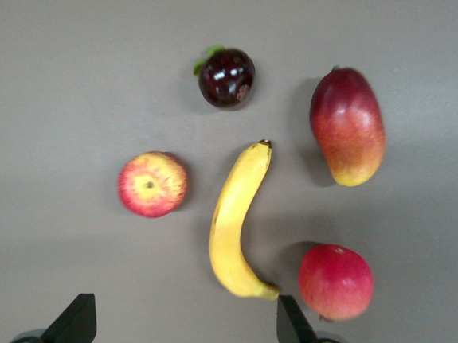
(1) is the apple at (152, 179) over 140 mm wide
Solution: No.
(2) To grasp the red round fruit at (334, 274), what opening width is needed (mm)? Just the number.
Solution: 74
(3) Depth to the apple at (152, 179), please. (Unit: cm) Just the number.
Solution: 31.8
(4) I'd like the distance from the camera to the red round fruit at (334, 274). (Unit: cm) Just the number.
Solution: 31.3
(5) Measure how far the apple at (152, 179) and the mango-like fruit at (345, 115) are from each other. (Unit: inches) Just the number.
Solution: 7.9
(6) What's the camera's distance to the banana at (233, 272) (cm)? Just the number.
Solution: 35.6
